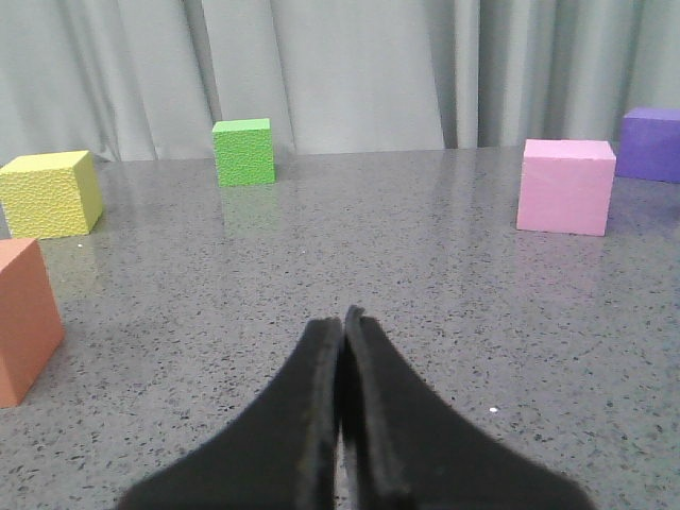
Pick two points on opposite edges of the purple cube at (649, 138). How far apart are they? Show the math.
True size ≈ 7.2 cm
Opposite edges: (647, 179), (652, 108)
Apparent size = √((652 - 647)² + (179 - 108)²) = 71 px
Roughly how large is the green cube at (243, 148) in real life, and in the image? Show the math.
True size ≈ 6.9 cm
Opposite edges: (241, 121), (246, 184)
Apparent size = √((246 - 241)² + (184 - 121)²) = 63 px
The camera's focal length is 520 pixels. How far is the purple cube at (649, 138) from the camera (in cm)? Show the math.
Depth = focal length · true size / apparent size = 520 · 7.2 / 71 = 52.7 cm
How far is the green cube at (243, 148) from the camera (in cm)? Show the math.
Depth = focal length · true size / apparent size = 520 · 6.9 / 63 = 57.0 cm
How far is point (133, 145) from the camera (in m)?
0.699
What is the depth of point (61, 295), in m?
0.349
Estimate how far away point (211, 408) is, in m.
0.239
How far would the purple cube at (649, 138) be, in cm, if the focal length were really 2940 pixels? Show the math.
Depth = focal length · true size / apparent size = 2940 · 7.2 / 71 = 298.1 cm
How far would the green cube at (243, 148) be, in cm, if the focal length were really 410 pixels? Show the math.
Depth = focal length · true size / apparent size = 410 · 6.9 / 63 = 44.9 cm
